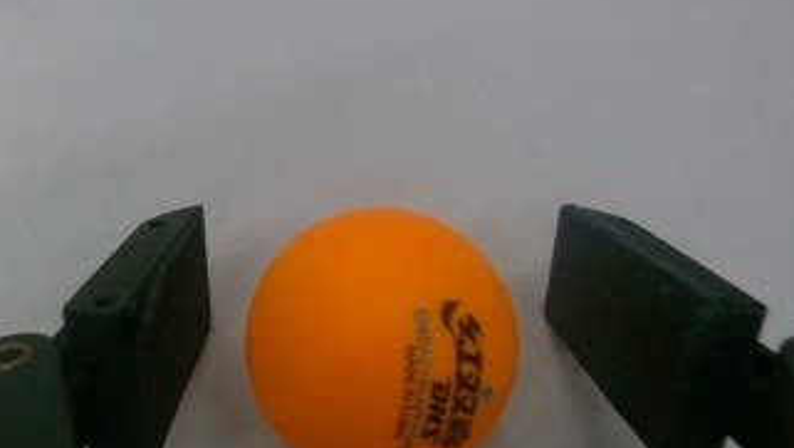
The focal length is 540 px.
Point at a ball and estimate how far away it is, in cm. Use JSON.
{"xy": [379, 340], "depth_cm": 6.4}
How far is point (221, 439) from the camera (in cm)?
9.5
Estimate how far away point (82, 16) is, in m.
0.148
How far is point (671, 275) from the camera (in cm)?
6.5
